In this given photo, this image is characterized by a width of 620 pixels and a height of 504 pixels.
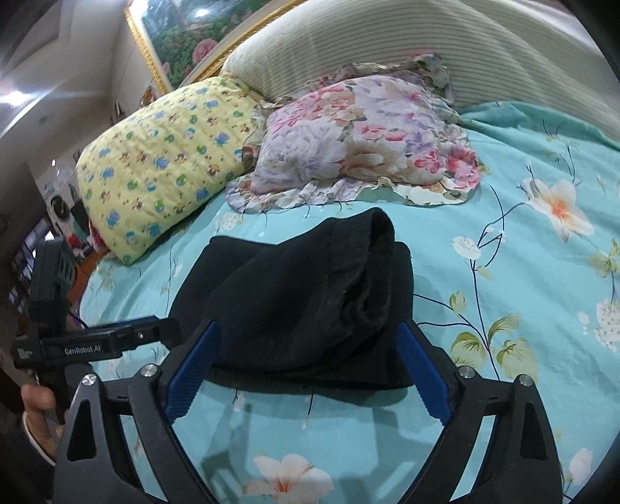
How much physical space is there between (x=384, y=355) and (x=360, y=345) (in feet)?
0.06

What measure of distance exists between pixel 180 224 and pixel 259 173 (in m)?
0.24

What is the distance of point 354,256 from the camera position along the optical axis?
0.15 m

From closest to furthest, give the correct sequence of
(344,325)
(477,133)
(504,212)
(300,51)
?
(344,325)
(504,212)
(477,133)
(300,51)

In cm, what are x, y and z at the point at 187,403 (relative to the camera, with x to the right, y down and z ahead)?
(-4.8, 5.9, 7.3)

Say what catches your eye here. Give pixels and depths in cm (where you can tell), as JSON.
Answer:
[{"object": "gold-framed floral painting", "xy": [186, 35]}, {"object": "pants", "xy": [302, 294], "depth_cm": 16.8}]

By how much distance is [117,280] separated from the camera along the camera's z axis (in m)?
0.39

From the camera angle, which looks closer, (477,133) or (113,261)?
(477,133)

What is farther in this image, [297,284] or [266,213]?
[266,213]

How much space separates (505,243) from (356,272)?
7.24 inches

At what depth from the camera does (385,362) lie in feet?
0.42

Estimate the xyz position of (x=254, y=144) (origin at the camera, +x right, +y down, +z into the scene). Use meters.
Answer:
(-0.124, -0.259, 0.500)

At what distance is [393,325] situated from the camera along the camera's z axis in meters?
0.14

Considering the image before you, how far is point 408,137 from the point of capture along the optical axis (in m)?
0.29

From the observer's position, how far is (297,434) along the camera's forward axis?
148 millimetres

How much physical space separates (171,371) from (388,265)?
0.490 feet

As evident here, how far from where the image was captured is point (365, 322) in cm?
12.6

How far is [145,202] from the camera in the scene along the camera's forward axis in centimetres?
41.4
